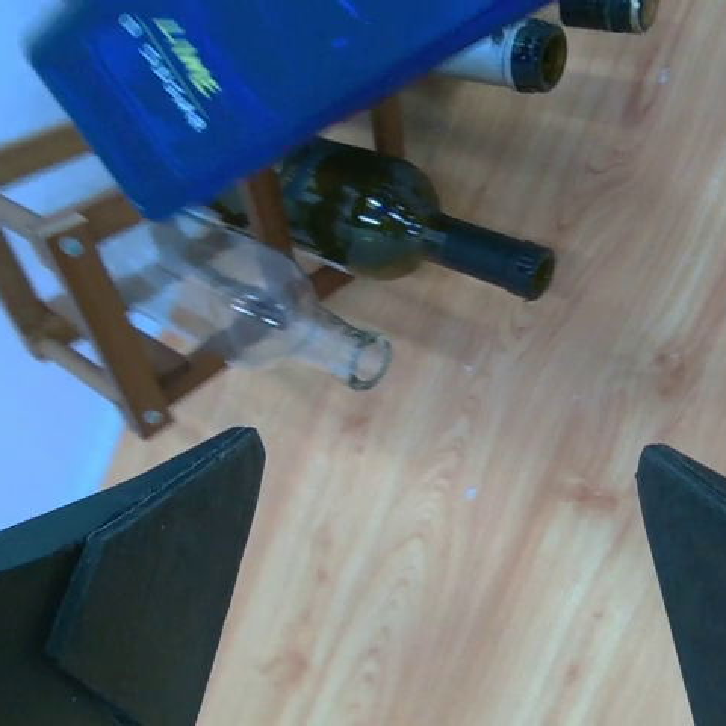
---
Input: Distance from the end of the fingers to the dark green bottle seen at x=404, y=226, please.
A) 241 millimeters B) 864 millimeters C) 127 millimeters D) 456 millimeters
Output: A
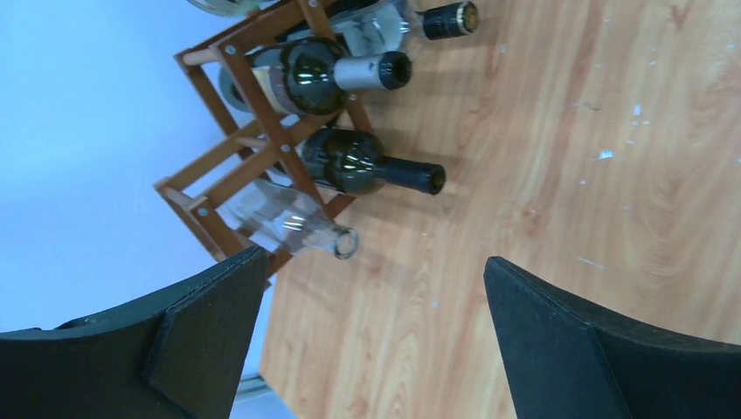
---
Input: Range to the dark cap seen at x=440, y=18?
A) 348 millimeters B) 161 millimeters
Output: A
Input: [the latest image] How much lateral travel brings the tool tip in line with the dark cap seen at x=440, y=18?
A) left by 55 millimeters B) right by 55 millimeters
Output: B
